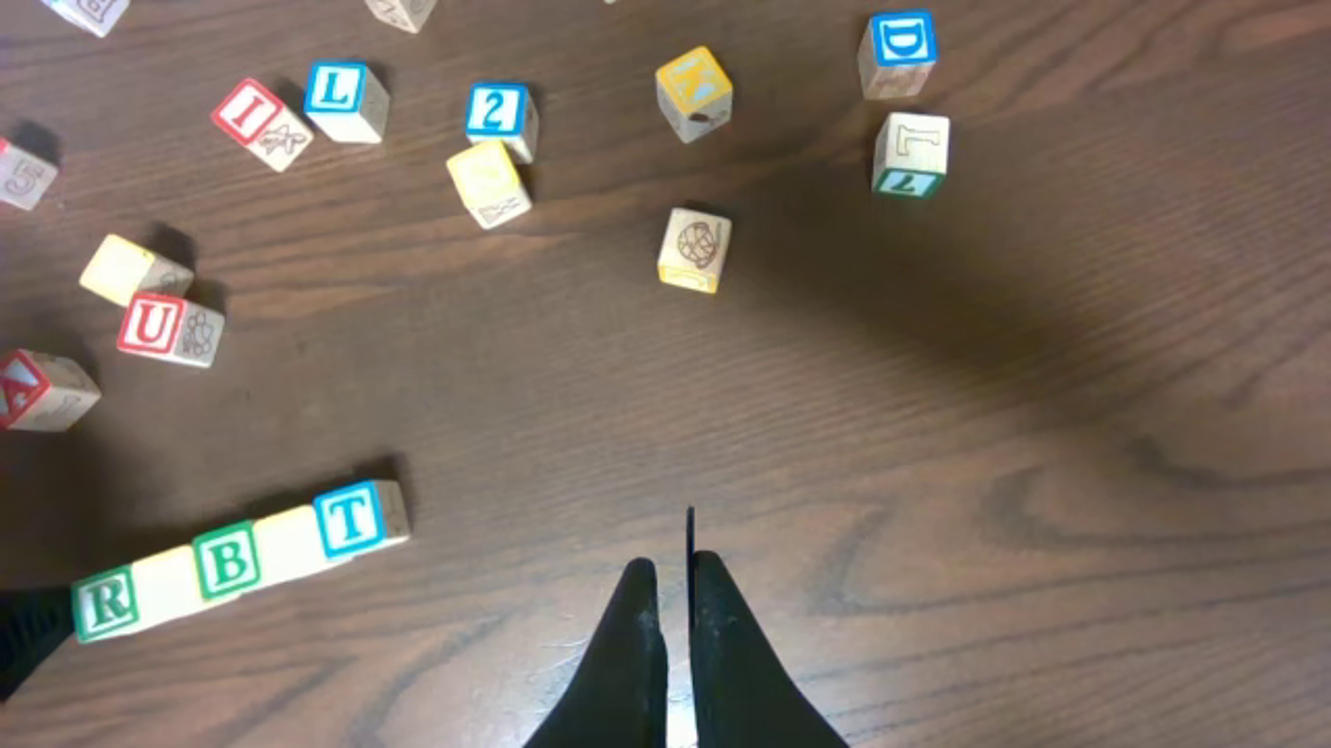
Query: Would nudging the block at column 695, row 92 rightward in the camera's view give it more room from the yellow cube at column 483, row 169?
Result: Yes.
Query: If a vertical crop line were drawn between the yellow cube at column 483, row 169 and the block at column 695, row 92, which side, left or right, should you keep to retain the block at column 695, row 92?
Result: Right.
